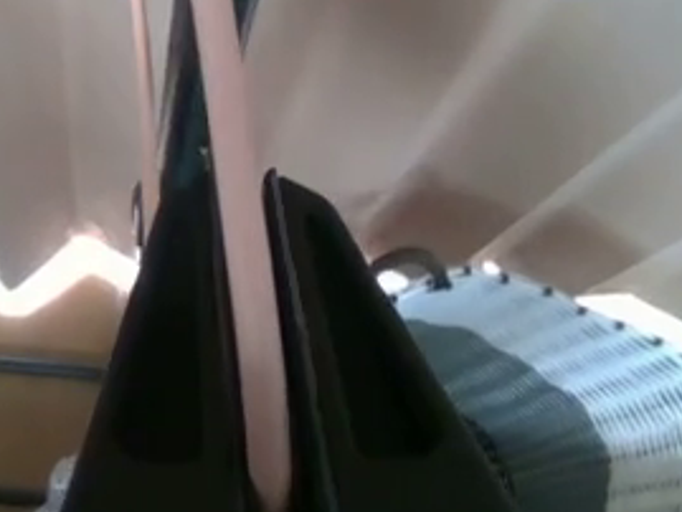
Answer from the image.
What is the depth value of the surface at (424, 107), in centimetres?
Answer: 74.1
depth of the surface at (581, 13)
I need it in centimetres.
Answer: 62.2
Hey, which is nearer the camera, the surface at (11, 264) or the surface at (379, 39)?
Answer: surface at (379, 39)
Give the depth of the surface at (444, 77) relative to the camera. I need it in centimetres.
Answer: 69.5
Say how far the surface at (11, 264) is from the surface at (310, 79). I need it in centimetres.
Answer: 48.9
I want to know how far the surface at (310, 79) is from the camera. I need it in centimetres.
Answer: 66.8
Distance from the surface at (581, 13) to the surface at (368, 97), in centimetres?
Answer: 17.6
